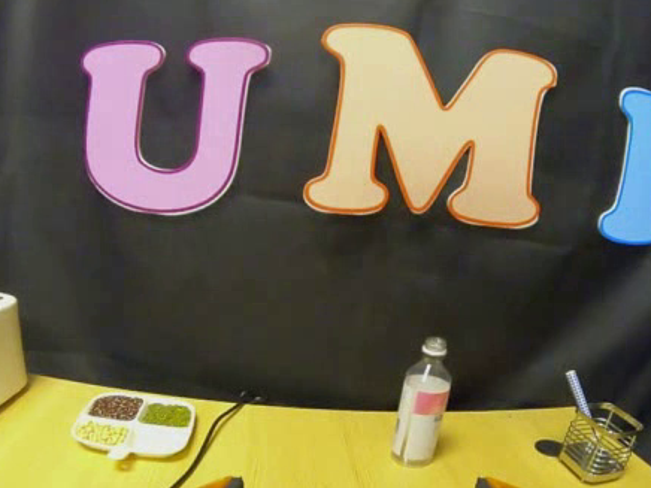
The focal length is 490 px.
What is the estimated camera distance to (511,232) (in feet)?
2.154

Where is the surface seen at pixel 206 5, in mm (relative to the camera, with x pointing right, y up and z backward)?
(-186, 411, -626)

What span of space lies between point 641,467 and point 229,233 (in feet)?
2.345

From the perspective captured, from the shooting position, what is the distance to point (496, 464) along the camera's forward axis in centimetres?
53.2

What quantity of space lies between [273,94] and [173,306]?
38.9cm

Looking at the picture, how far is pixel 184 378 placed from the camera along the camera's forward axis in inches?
28.60

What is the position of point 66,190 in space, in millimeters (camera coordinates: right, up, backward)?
(-416, 103, -683)

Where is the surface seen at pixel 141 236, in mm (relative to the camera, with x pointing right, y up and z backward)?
(-284, 16, -696)

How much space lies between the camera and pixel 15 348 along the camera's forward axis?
1.899 ft

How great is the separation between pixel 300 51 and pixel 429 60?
18.2 centimetres

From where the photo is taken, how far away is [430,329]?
68.9cm

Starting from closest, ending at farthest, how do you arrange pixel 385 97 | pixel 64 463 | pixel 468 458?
pixel 64 463 < pixel 468 458 < pixel 385 97

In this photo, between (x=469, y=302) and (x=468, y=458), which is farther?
(x=469, y=302)

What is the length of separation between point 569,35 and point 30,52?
871 millimetres

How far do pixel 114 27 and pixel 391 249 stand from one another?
593mm

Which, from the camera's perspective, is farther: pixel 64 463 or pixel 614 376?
pixel 614 376

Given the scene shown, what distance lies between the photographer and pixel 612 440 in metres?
0.479

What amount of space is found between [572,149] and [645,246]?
0.228 m

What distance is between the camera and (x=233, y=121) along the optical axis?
0.651m

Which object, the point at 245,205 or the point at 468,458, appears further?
the point at 245,205

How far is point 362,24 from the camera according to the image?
2.032ft

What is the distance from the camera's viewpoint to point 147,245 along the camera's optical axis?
2.288 ft

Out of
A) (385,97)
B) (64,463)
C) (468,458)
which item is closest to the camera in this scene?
(64,463)
